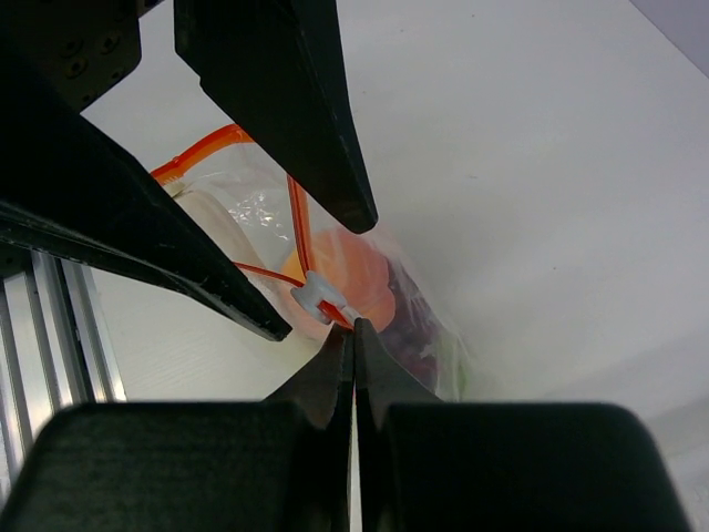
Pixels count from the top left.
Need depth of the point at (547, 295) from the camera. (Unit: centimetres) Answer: The estimated depth of the point at (547, 295) from the camera is 40.5 cm.
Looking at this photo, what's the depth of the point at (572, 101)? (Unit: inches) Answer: From where the picture was taken, the point at (572, 101) is about 19.0 in away.
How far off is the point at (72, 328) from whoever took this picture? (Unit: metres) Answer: Relative to the camera, the point at (72, 328) sits at a depth of 0.408 m.
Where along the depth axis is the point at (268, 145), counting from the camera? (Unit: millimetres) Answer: The point at (268, 145) appears at a camera distance of 128 mm.
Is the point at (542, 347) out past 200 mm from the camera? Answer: yes
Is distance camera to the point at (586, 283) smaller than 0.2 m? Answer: no
